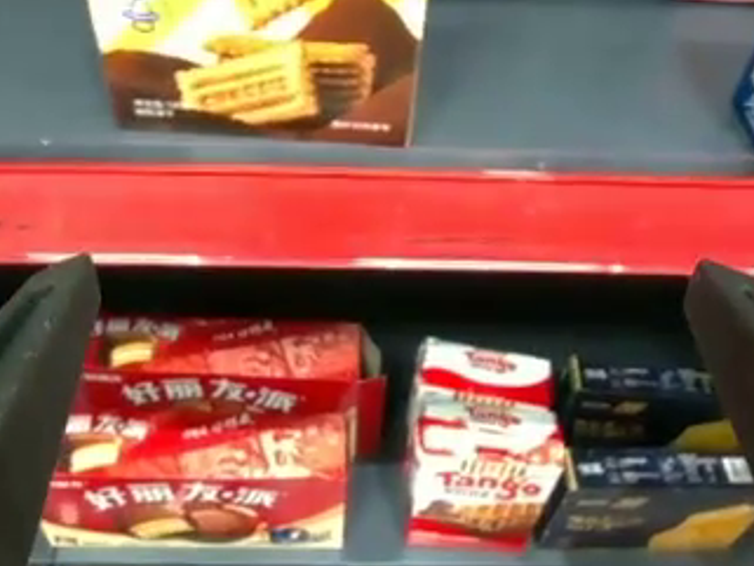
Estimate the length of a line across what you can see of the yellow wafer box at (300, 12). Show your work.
Actual span ≈ 11.7 cm
Edge pixels: (90, 12), (426, 12)
Apparent span = 426 - 90 = 336 px
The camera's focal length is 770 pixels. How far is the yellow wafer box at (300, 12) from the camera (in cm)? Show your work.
Depth = focal length · actual span / apparent span = 770 · 11.7 / 336 = 26.8 cm
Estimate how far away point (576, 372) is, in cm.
66.1
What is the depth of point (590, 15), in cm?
38.8
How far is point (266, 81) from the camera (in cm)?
28.5
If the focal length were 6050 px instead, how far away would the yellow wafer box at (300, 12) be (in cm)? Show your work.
Depth = focal length · actual span / apparent span = 6050 · 11.7 / 336 = 210.7 cm
